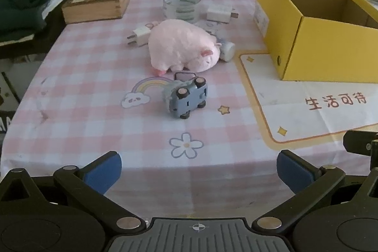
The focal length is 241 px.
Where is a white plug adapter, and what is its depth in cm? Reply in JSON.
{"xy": [140, 34], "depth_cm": 41.2}
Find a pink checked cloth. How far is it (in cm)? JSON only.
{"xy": [96, 79], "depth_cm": 36.1}
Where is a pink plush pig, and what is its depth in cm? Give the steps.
Pixel: (183, 49)
Endpoints: (149, 48), (218, 43)
Apparent span = sqrt((218 - 149)^2 + (48 - 43)^2) = 69 px
Real span: about 10.3 cm
Distance = focal length * real span / apparent span = 241 * 10.3 / 69 = 36.0 cm
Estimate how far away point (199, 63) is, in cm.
35.3
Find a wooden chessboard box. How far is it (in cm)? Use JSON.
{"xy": [101, 2], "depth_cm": 47.3}
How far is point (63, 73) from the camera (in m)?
0.368
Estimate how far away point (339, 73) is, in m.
0.367
